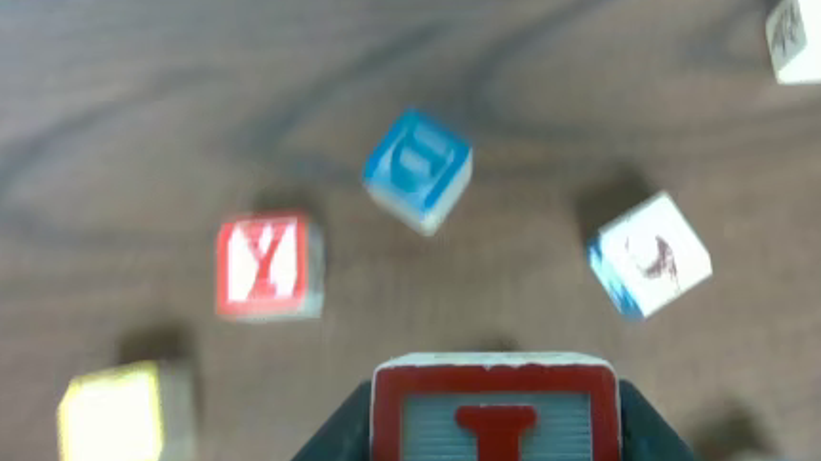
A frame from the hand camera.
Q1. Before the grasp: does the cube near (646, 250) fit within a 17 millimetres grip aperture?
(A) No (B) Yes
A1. (A) No

